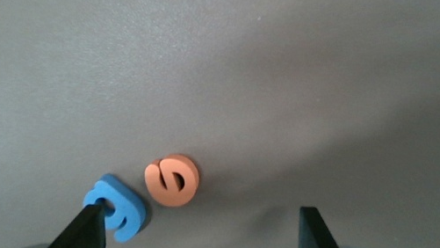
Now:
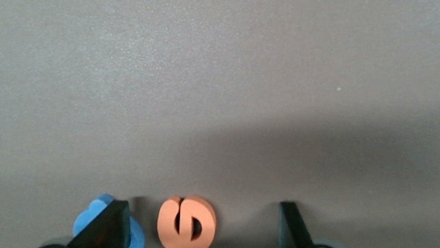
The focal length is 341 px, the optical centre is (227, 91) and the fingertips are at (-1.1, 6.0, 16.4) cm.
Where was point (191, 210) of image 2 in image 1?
[170, 168]
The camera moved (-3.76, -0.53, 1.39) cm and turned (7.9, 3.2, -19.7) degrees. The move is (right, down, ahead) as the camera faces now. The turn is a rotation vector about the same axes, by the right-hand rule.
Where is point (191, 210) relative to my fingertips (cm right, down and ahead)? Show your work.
Same point in image 1: (170, 168)
Lens distortion: small
With the camera's turn undone = (170, 168) rotated by (-7.9, -3.2, 19.7) degrees = (116, 191)
Shift in x = 116 − 191 = -75 px
Pixels from centre = 116 − 227 = -111 px
Depth = (focal length × move right − pixels from centre × move ahead) / shift = (341 × (-3.76) − (-111) × 1.39) / (-75) = (-1282.16 − (-154.29)) / (-75) = -1127.87 / (-75) = 15.0 cm
Right of the camera = (x − centre x) × depth / focal length = (191 − 227) × 15.0 / 341 = -1.6 cm
Down from the camera = (y − centre y) × depth / focal length = (210 − 91) × 15.0 / 341 = 5.2 cm
Offset = (right, down, depth) − fingertips = (-1.6, 5.2, 15.0) − (-1.1, 6.0, 16.4) = (-0.5, -0.8, -1.4) cm
Between the fingers? yes
